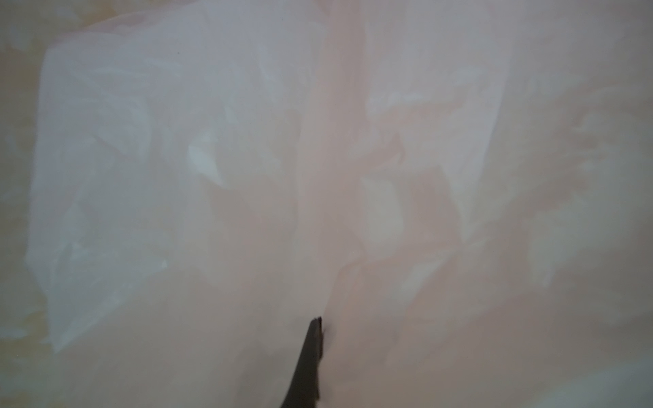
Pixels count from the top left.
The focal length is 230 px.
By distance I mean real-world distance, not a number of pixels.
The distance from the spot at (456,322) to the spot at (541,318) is 6.8 cm.
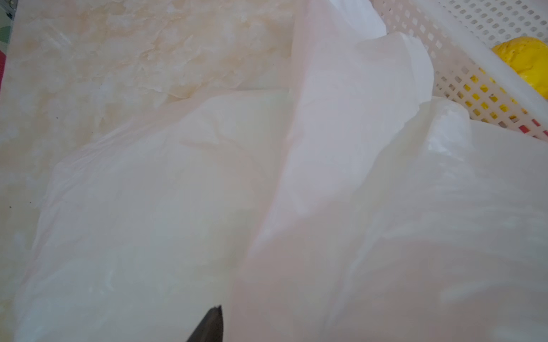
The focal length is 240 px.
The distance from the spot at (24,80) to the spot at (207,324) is 47.6 cm.
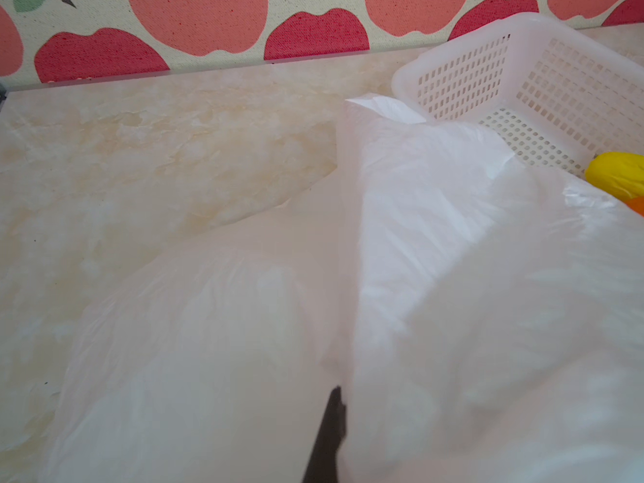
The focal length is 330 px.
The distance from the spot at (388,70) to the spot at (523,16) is 19.6 cm.
